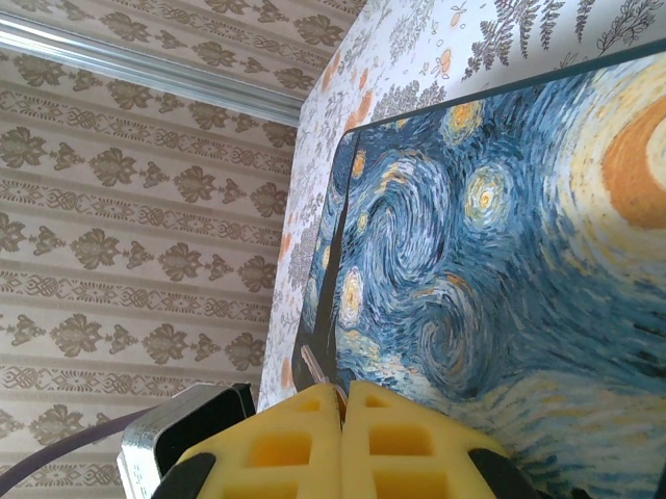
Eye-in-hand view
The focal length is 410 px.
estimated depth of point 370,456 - 6.2 cm
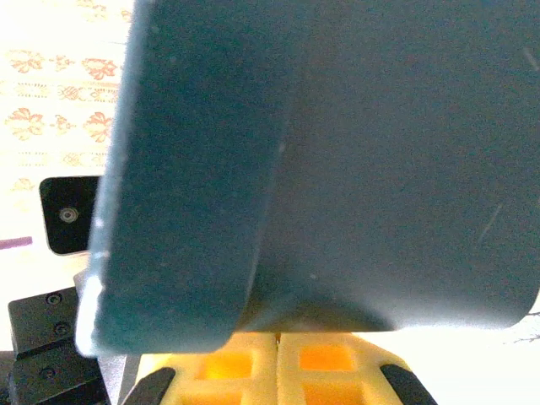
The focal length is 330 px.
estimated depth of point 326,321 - 6.3 cm
